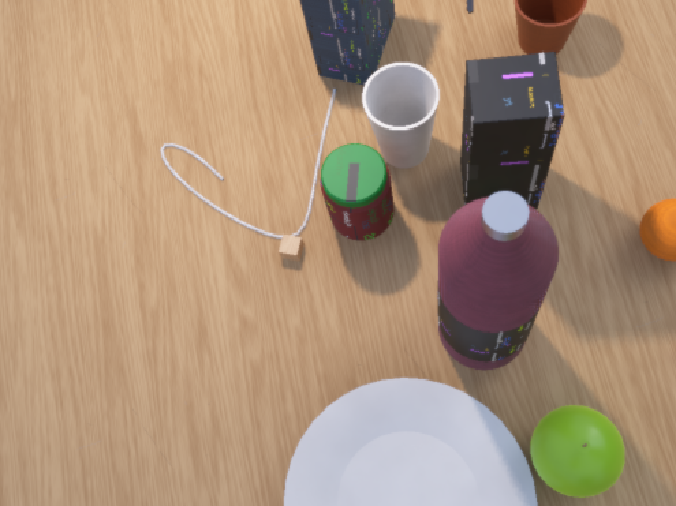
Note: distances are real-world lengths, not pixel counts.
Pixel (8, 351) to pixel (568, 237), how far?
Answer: 609 mm
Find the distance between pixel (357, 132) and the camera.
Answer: 940 mm
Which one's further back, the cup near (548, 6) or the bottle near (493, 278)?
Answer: the cup
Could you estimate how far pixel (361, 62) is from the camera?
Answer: 911 mm
